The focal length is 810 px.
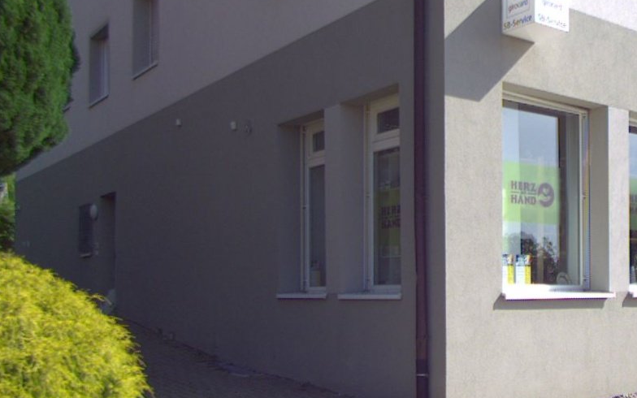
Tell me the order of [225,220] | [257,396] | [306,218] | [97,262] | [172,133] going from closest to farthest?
[257,396]
[306,218]
[225,220]
[172,133]
[97,262]

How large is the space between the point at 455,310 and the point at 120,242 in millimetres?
9138

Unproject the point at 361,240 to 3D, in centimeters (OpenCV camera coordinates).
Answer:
(48, 43, 873)

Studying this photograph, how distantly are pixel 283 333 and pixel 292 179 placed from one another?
70.3 inches

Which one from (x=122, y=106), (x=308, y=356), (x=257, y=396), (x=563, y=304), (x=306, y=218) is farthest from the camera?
(x=122, y=106)

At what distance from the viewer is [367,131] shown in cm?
885

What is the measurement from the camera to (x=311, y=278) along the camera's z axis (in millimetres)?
9892

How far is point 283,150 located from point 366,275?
2.04 metres

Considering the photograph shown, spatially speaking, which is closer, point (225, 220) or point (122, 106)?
point (225, 220)

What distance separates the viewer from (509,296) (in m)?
7.38

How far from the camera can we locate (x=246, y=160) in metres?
10.6

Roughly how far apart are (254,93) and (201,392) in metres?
3.78

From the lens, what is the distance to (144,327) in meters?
13.4

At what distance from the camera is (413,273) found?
24.6 ft

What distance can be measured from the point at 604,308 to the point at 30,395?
5.83m

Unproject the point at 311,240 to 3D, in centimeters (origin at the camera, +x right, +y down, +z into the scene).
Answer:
(-7, 49, 996)

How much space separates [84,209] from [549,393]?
37.8ft

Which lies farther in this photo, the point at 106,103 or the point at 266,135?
the point at 106,103

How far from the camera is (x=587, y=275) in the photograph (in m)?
8.44

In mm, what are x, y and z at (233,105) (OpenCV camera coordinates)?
(-1053, -1152, 11013)

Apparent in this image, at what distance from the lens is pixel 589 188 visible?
8.50 m

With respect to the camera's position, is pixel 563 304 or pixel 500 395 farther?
pixel 563 304

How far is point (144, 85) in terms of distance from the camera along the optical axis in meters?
14.1
